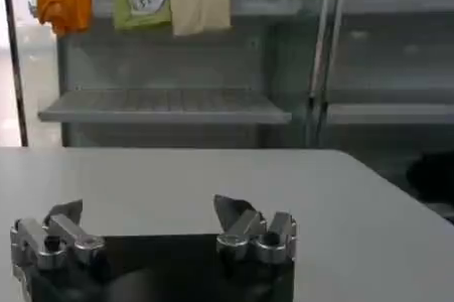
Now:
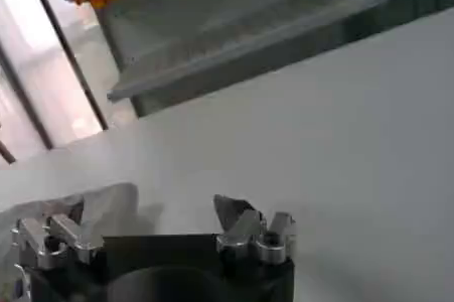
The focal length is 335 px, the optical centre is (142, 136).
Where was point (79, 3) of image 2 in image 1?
[42, 21]
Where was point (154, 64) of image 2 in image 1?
[92, 101]
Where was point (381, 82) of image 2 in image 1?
[230, 186]
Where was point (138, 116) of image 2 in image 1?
[64, 143]
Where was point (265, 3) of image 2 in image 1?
[203, 86]
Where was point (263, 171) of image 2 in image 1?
[113, 226]
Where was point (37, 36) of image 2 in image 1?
out of view
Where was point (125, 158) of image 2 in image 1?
[17, 178]
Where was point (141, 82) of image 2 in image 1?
[75, 112]
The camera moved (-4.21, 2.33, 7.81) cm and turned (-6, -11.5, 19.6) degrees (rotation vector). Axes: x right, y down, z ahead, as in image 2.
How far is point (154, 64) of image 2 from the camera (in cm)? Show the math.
In image 1: (92, 101)
Lens distortion: small
With the camera's turn undone = (92, 101) rotated by (6, 11.5, -19.6) degrees = (143, 74)
Parallax in x = 143 - 154 = -11 px
Pixels from centre = 143 - 142 = 1 px
Depth = (focal length * move right - pixels from centre * move ahead) / parallax = (335 * (-4.21) - 1 * 7.81) / (-11) = (-1410.35 - 7.81) / (-11) = -1418.16 / (-11) = 128.9 cm
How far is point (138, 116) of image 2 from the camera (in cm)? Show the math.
In image 1: (64, 143)
Lens distortion: small
With the camera's turn undone = (64, 143) rotated by (6, 11.5, -19.6) degrees = (132, 123)
Parallax in y = 123 - 116 = 7 px, too small to triangulate
Estimated depth ≈ 156.7 cm
